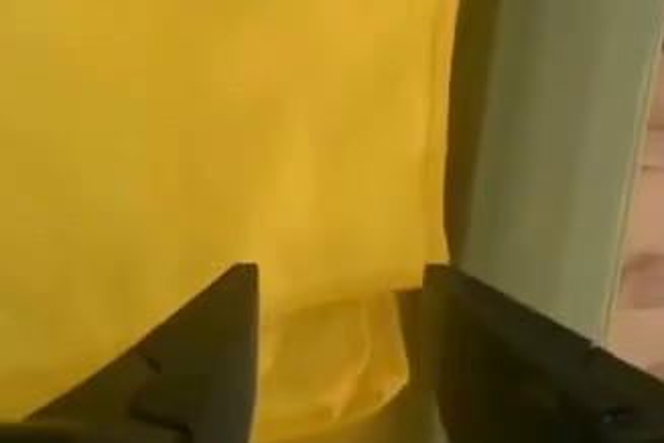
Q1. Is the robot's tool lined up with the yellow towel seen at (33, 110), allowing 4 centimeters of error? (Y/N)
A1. N

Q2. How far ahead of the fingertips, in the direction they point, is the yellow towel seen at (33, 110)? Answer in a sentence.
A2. The approach depth from the fingertips to the yellow towel seen at (33, 110) is about 4.3 centimeters.

